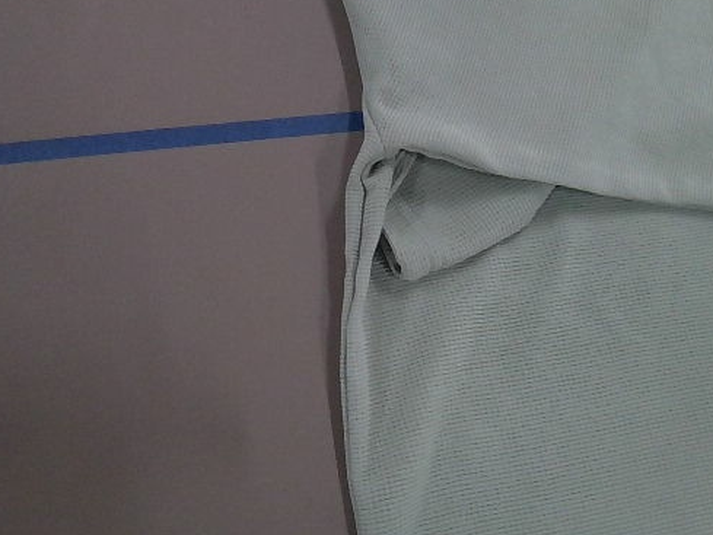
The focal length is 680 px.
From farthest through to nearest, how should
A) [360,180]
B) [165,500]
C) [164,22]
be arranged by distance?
[164,22]
[360,180]
[165,500]

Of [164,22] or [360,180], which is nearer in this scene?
[360,180]

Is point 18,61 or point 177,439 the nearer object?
point 177,439

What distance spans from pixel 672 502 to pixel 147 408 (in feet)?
0.743

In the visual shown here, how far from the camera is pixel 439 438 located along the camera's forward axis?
0.948 ft

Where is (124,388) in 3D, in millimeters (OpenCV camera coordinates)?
(-96, 50, 281)

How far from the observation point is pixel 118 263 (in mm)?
294

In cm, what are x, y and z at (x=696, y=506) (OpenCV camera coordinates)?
(14.6, 10.3, 29.0)

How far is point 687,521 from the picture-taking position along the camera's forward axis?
0.288 metres

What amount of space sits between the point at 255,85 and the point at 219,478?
17.9 cm

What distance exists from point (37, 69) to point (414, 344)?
0.700 ft

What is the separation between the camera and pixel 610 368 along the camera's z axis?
1.001ft

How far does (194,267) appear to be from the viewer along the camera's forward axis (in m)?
0.297

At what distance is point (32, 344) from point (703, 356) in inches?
11.60

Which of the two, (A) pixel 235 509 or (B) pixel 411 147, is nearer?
(A) pixel 235 509

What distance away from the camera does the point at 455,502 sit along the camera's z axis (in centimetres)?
28.3

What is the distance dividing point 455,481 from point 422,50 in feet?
0.673

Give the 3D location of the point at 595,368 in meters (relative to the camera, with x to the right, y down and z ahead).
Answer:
(0.108, 0.045, 0.304)

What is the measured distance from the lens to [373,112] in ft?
1.041

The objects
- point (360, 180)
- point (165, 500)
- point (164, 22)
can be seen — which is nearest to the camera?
point (165, 500)

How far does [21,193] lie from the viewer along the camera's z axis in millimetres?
297

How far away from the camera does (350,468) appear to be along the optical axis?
0.282m
